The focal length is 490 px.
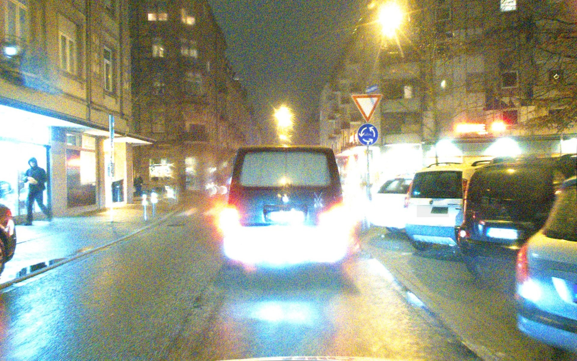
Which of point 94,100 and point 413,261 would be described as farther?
point 94,100

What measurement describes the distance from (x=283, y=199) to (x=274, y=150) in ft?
2.29

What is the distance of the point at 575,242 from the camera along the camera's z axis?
344 centimetres

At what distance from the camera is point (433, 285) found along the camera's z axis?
21.9ft

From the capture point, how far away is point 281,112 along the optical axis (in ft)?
23.2

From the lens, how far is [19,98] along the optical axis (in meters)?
14.7

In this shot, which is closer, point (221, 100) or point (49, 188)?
point (49, 188)

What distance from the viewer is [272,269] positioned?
275 inches

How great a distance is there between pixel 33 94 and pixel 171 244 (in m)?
8.21

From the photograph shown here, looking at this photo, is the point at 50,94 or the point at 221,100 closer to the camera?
the point at 50,94

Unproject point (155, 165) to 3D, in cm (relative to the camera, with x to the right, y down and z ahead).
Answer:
(-1318, -111, 4656)

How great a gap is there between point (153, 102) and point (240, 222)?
42264mm

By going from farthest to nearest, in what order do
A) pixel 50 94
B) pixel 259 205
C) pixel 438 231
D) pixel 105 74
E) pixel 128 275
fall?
pixel 105 74, pixel 50 94, pixel 438 231, pixel 128 275, pixel 259 205

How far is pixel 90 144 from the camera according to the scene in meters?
19.5

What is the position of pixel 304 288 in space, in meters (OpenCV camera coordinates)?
(0.15, 1.47, 6.79)

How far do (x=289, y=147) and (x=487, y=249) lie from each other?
2.98 m

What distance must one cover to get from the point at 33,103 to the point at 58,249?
23.8ft

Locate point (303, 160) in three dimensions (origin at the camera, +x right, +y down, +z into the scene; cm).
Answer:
(15, -24, 712)

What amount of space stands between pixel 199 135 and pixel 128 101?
22955 mm

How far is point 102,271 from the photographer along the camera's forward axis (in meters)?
7.80

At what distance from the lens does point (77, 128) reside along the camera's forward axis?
56.0 feet

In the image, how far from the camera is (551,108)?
40.8 feet

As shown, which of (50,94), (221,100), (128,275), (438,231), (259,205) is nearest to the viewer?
(259,205)
